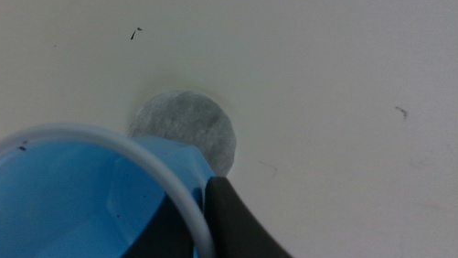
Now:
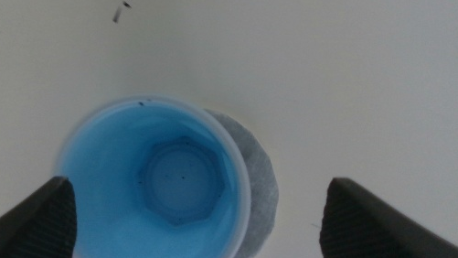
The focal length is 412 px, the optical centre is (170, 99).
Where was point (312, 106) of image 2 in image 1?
[257, 88]
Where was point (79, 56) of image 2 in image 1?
[109, 61]
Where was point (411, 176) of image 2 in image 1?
[319, 129]
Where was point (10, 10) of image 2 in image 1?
[63, 32]
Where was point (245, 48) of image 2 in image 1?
[215, 52]
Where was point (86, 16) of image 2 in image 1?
[113, 35]
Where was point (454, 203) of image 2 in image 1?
[346, 145]
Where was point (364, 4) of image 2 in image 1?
[288, 23]
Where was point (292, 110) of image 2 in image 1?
[245, 90]
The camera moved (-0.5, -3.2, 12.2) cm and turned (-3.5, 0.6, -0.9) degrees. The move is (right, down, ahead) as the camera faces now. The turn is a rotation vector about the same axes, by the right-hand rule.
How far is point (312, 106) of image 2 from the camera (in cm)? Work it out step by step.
In image 1: (257, 88)
Lens distortion: small
Corrected for the turn = (257, 88) rotated by (3.5, -0.6, 0.9) degrees = (253, 64)
Shift in x = 253 - 312 = -59 px
Pixels from centre = 253 - 170 = 83 px
Depth = (focal length * move right - pixels from centre * move ahead) / shift = (412 * (-0.5) - 83 * 12.2) / (-59) = (-206 - 1012.6) / (-59) = -1218.6 / (-59) = 20.7 cm
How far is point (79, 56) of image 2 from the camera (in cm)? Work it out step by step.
In image 1: (109, 61)
Lens distortion: small
Corrected for the turn = (109, 61) rotated by (3.5, -0.6, 0.9) degrees = (105, 34)
Shift in x = 105 - 79 = 26 px
Pixels from centre = 105 - 170 = -65 px
Depth = (focal length * move right - pixels from centre * move ahead) / shift = (412 * (-0.5) - (-65) * 12.2) / 26 = (-206 - (-793)) / 26 = 587 / 26 = 22.6 cm
